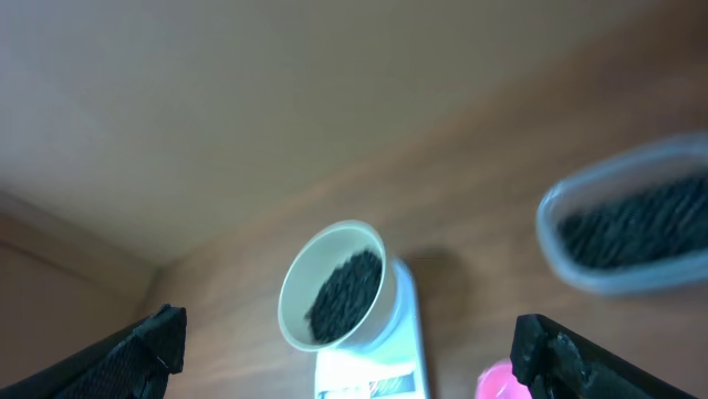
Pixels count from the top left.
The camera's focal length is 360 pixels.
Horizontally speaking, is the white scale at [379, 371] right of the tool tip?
Yes.
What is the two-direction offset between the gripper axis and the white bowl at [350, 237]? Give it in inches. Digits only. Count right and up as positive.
-0.1, -7.3
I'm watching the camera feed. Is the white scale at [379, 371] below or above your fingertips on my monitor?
Below.
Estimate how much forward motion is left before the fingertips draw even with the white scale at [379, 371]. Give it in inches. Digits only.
9.1
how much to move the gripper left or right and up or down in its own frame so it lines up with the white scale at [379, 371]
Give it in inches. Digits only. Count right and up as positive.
1.3, -11.6
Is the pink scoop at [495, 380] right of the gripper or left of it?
right
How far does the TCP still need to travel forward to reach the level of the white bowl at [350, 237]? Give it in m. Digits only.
0.362
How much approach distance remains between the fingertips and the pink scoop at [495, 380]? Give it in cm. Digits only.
16.7
